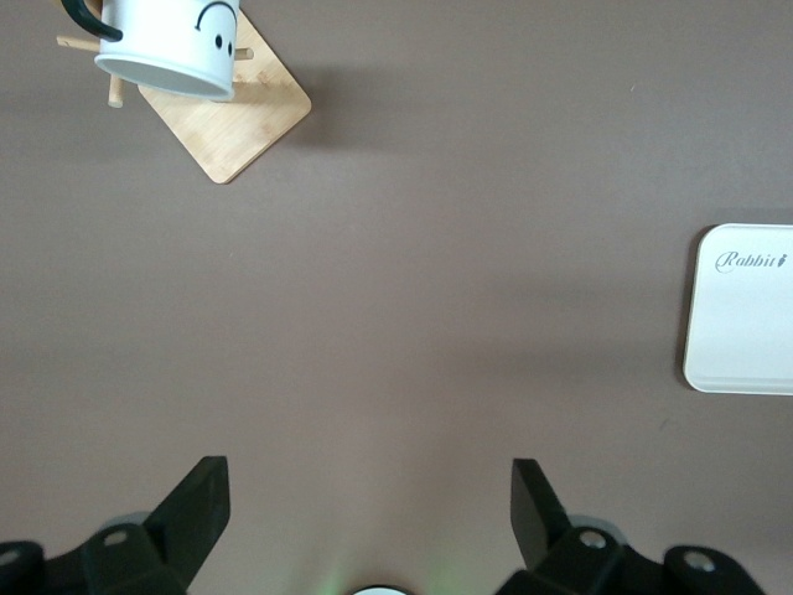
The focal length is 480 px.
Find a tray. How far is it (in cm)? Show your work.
Position in the image: (744, 310)
Opposite edges: (737, 223), (737, 393)
Span in the image = 393 - 223 = 170 px
Real span ~ 22.5 cm
Depth = focal length * real span / span in the image = 480 * 22.5 / 170 = 63.5 cm
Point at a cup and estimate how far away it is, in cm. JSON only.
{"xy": [169, 42], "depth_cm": 32.3}
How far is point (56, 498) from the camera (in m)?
0.700
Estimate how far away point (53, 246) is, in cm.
64.0
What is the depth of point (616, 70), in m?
0.582
